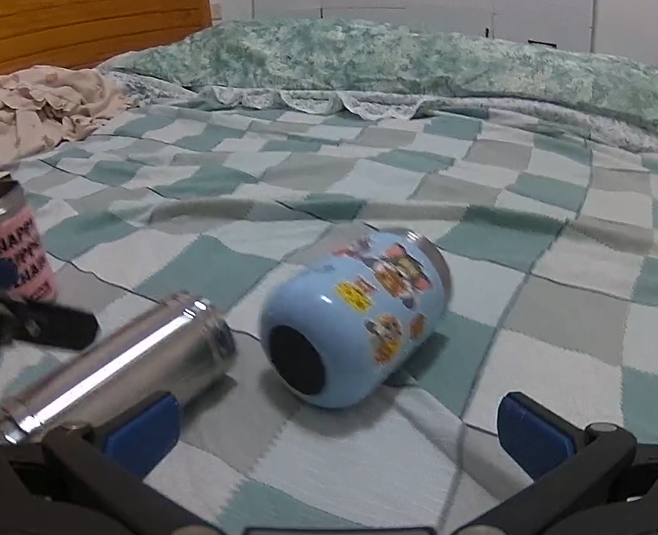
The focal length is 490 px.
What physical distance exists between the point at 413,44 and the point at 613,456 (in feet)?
3.788

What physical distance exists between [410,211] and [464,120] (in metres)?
0.431

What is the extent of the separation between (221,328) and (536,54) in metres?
0.942

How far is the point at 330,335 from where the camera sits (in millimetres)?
253

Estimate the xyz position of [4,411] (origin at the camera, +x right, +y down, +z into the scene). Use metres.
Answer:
(-0.169, 0.073, 0.204)

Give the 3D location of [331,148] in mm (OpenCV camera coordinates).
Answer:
(4, -187, 755)

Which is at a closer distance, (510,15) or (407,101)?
(407,101)

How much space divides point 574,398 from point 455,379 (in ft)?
0.266

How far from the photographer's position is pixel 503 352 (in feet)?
1.064

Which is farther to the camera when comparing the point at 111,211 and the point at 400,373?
the point at 111,211

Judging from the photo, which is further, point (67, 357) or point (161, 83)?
point (161, 83)

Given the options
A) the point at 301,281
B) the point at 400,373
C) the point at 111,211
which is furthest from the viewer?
the point at 111,211

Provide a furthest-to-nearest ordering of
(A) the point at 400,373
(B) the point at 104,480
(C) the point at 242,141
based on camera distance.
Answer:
(C) the point at 242,141 → (A) the point at 400,373 → (B) the point at 104,480

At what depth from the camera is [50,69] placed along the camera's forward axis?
3.425 ft

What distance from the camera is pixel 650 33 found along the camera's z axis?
151.3 centimetres

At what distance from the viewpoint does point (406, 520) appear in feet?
0.698

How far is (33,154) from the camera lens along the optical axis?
930 mm

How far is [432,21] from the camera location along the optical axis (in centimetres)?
197.9

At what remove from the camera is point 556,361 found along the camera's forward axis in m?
0.313

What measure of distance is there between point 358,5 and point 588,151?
177.8cm

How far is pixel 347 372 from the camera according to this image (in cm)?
25.6

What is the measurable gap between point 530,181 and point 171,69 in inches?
42.67

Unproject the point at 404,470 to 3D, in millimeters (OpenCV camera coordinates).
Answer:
(40, 107, 242)
